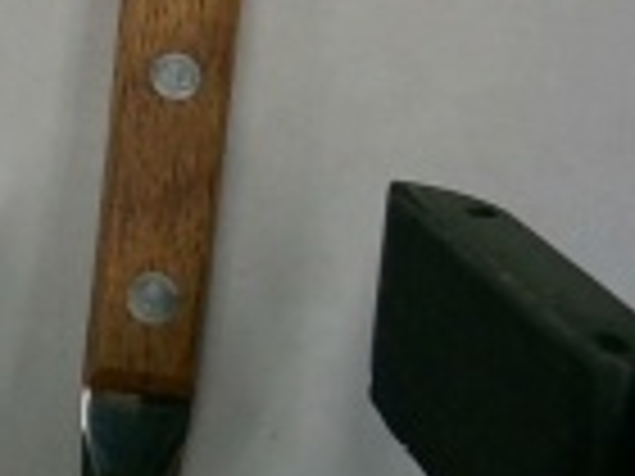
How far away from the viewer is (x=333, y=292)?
130mm

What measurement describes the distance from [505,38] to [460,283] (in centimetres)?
6.2

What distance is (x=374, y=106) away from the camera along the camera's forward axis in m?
0.14

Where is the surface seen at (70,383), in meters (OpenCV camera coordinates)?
(-0.030, 0.018, 0.119)

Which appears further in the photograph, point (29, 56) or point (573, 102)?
point (573, 102)

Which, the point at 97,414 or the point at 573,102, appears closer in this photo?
the point at 97,414

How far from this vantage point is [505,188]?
5.46 inches

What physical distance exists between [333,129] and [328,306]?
0.02 metres

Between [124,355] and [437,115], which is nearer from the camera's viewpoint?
[124,355]

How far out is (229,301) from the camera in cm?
12.6

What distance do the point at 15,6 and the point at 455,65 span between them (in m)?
0.06

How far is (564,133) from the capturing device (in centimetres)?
14.2

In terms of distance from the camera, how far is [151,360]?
4.39 inches

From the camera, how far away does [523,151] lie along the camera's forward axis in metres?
0.14

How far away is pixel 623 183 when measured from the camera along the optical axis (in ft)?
0.47

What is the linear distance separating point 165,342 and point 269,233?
0.078ft

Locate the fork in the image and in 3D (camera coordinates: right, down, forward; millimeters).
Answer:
(174,56), at (-17, -22, 117)

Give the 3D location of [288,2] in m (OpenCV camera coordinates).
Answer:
(-0.004, -0.032, 0.134)
